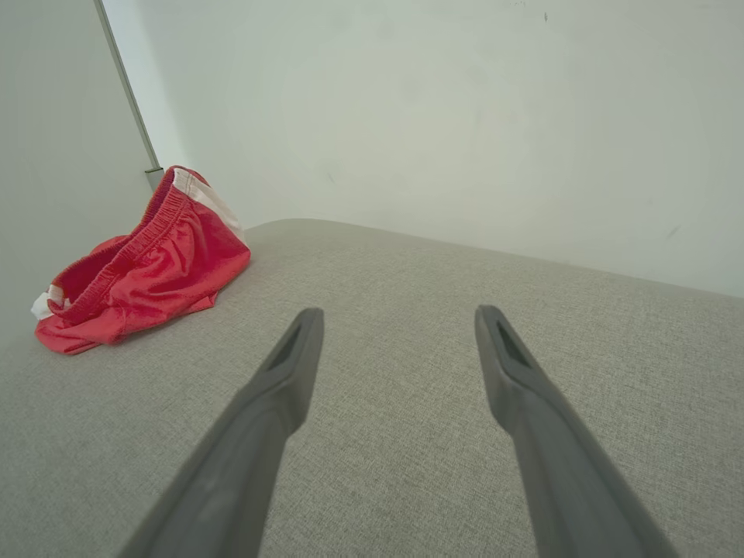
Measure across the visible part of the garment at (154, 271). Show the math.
Actual size ≈ 20.1 cm
Edge pixels: (69, 354), (224, 204)
Apparent size = √((224 - 69)² + (354 - 204)²) = 216 px
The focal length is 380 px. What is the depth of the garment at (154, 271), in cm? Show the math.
Distance = focal length × actual size / apparent size = 380 × 20.1 / 216 = 35.4 cm
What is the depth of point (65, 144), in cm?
80.3
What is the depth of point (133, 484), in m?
0.219
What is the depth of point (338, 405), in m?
0.243
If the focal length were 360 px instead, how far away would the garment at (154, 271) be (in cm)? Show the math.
Distance = focal length × actual size / apparent size = 360 × 20.1 / 216 = 33.5 cm
